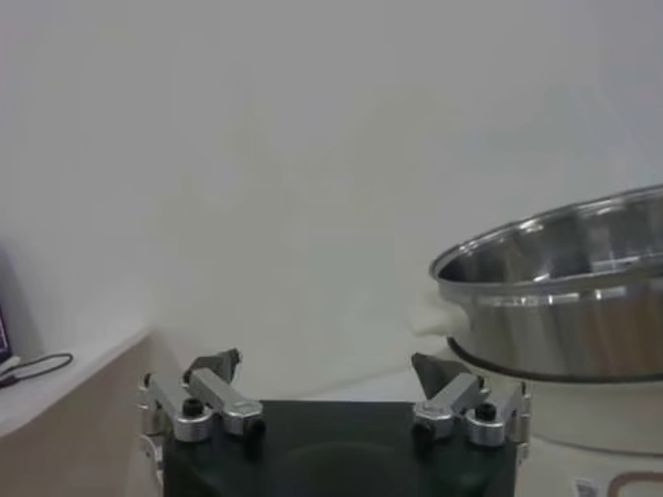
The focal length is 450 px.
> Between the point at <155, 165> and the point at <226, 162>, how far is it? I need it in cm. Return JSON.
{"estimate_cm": 12.6}
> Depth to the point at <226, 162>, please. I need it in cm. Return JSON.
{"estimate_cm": 75.4}
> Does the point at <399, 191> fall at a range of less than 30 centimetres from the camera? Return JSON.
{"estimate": false}
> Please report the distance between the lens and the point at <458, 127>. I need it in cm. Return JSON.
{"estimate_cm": 72.4}
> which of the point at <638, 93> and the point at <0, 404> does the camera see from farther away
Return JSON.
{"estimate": "point at <638, 93>"}
